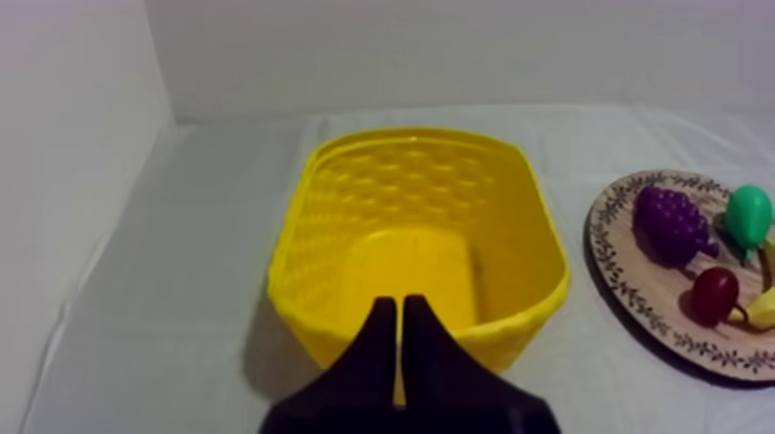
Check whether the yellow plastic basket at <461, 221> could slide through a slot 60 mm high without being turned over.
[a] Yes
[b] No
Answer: [b]
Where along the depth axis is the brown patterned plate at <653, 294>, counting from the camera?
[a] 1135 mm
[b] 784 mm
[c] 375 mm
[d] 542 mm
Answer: [c]
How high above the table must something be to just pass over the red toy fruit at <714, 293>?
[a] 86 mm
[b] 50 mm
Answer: [b]
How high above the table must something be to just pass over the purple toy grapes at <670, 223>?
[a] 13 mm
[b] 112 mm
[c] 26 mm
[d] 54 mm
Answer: [d]
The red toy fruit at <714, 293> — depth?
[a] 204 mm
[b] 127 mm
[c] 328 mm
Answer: [c]
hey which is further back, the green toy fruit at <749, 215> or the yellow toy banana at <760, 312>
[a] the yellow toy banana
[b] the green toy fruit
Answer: [b]
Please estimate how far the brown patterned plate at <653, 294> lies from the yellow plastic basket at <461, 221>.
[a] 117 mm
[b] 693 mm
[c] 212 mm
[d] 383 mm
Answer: [c]
